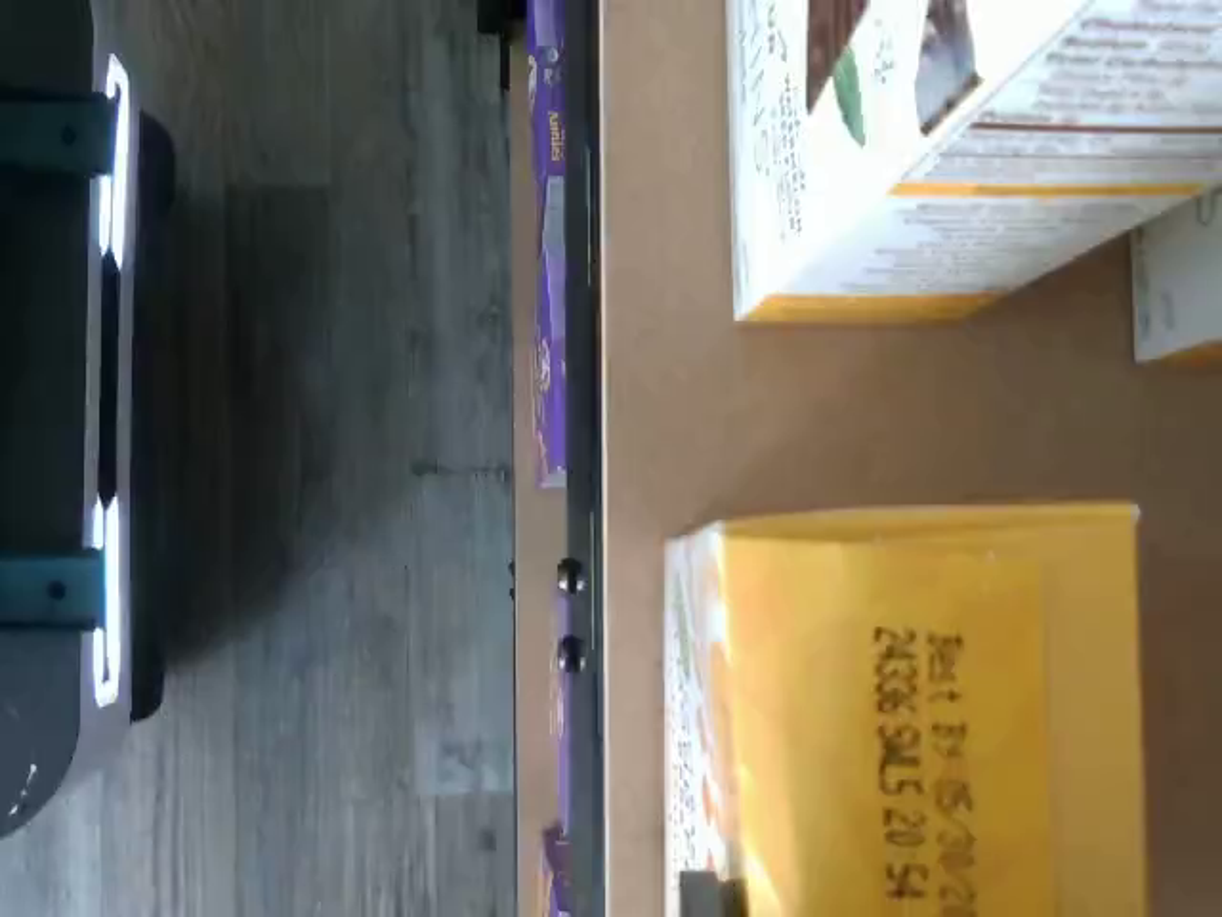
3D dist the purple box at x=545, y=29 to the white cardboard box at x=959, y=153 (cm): 64
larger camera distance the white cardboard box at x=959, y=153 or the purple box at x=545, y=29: purple box
